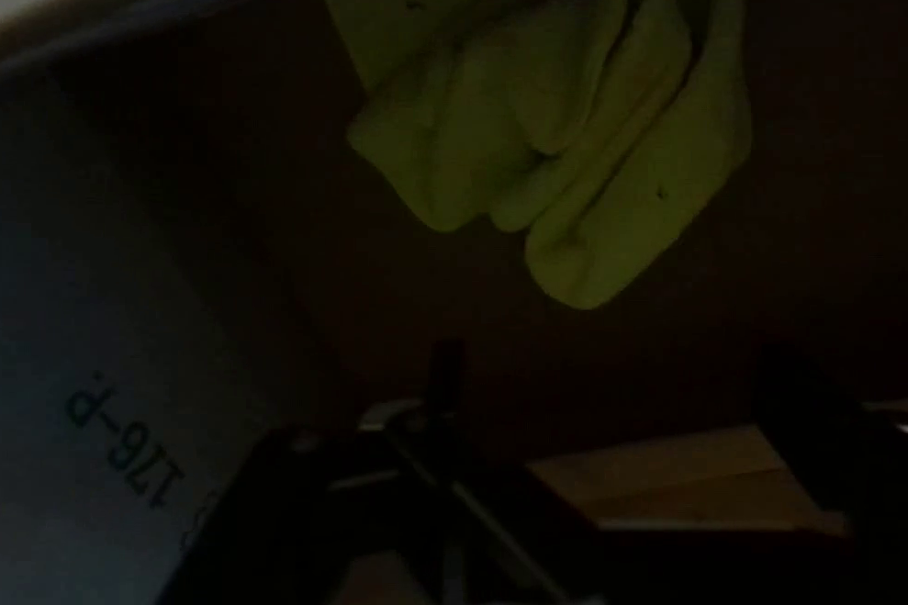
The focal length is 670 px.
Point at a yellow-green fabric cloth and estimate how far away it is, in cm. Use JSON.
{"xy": [562, 124], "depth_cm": 33.4}
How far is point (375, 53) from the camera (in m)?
0.360
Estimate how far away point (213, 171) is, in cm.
40.5
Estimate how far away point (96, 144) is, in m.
0.329
